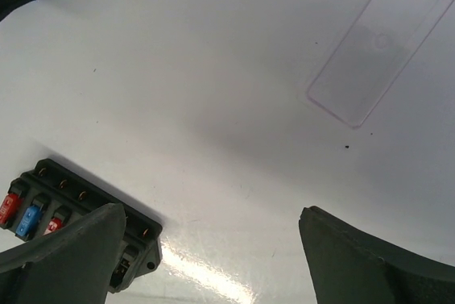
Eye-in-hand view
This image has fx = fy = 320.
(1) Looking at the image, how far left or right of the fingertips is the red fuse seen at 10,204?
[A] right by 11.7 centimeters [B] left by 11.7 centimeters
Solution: B
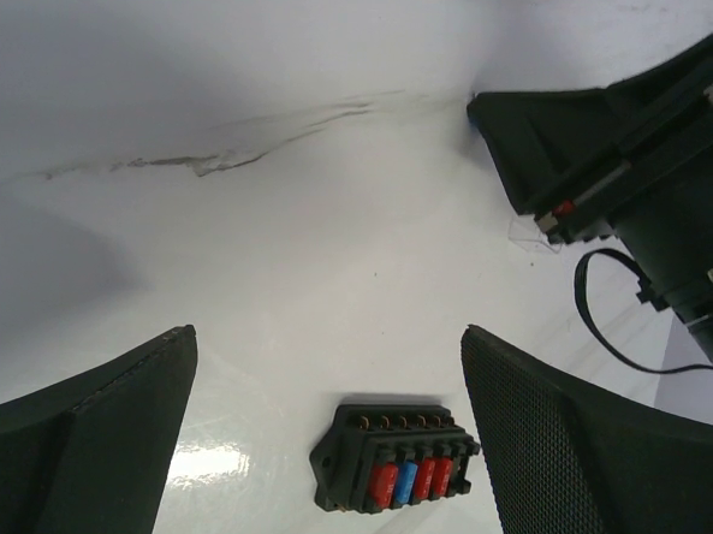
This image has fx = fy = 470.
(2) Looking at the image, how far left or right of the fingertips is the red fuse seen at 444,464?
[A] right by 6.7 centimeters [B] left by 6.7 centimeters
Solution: A
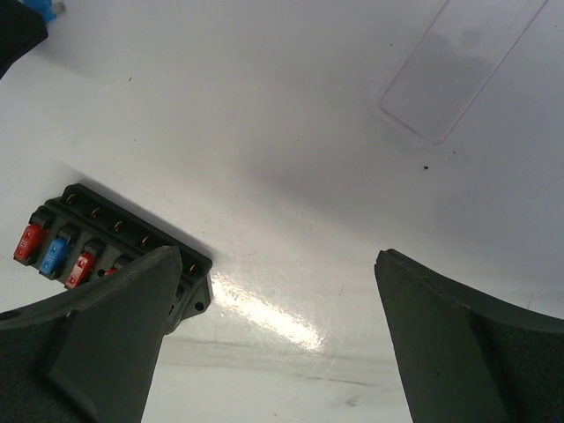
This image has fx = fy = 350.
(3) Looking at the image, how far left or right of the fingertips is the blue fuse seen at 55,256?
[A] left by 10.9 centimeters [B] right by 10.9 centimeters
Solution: A
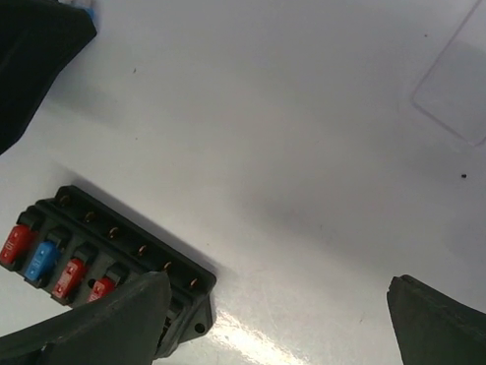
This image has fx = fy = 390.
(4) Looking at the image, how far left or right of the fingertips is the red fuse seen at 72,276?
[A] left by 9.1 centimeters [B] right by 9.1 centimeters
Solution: A
